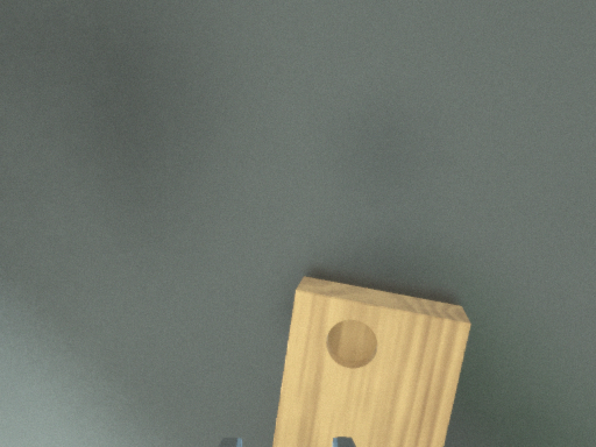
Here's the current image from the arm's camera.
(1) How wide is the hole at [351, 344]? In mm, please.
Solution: 19 mm.
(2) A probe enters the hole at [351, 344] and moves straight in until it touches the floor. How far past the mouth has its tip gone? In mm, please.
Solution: 6 mm.
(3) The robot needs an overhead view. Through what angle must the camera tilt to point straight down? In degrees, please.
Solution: 13°.
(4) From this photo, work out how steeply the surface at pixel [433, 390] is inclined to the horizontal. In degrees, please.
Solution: 0°.
